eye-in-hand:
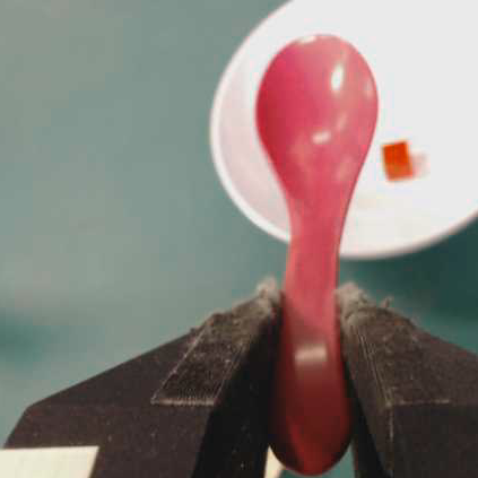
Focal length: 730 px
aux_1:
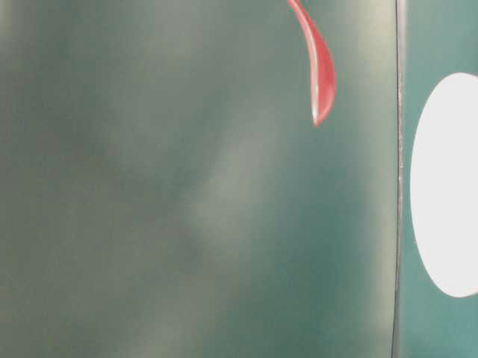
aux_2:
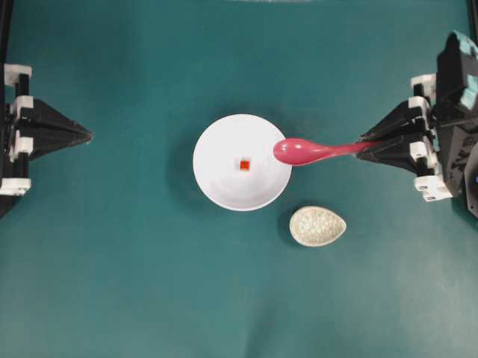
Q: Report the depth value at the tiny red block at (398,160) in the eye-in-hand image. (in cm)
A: ~37.5 centimetres.
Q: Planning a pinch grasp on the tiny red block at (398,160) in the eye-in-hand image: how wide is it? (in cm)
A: ~1.4 centimetres.
